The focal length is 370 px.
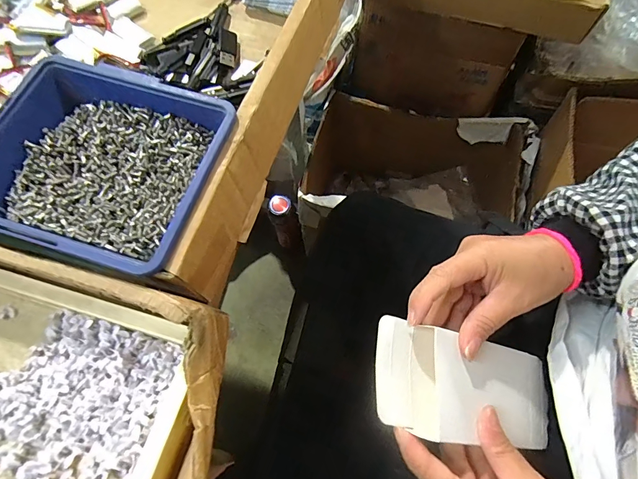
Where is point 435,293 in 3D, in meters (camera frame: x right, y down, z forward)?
(0.079, 0.036, 0.251)

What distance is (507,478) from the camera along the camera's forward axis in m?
0.229

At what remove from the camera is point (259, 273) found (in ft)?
3.402

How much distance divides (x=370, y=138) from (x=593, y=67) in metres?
0.422

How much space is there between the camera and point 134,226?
0.224m

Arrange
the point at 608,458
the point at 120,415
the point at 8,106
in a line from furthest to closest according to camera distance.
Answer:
the point at 608,458 → the point at 8,106 → the point at 120,415

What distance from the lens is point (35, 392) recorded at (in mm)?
212

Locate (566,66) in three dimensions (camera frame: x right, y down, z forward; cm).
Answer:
(47.6, -33.3, 71.2)

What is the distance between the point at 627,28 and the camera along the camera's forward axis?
0.591 meters

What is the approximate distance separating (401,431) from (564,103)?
686 millimetres

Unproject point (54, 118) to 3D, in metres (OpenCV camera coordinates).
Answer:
(-0.180, -0.082, 0.252)

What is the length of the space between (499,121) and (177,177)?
0.734 metres

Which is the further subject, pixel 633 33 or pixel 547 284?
pixel 633 33

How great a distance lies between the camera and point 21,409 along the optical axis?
206 millimetres

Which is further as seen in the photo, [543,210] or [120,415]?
[543,210]

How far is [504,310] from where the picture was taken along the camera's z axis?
260mm

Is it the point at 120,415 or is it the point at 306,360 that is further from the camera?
the point at 306,360

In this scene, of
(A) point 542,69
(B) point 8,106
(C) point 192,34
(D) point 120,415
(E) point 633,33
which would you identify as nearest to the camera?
(D) point 120,415

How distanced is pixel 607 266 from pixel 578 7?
0.446m

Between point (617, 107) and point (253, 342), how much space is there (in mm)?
917

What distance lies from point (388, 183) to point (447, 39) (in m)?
0.410

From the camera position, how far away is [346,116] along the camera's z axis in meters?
0.813

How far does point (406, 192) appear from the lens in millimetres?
923
